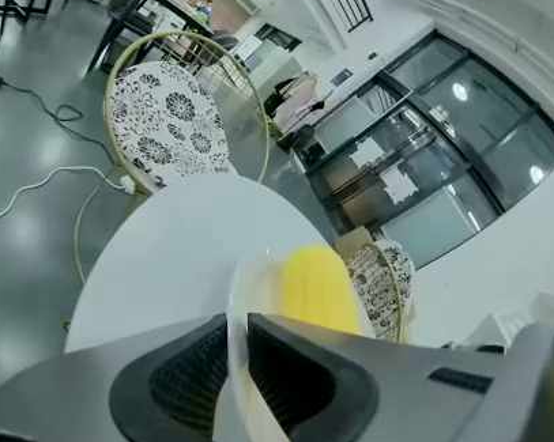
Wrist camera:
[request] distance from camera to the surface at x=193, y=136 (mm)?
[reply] Maybe 553 millimeters.
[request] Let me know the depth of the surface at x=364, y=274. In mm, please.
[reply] Looks like 797 millimeters.
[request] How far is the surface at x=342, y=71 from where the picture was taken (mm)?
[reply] Somewhere near 3878 millimeters.
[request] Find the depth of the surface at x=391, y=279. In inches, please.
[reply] Maybe 26 inches.
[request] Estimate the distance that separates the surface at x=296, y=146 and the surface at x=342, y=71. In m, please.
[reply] I'd say 1.97 meters.
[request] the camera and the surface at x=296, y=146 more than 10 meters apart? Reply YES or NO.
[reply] NO
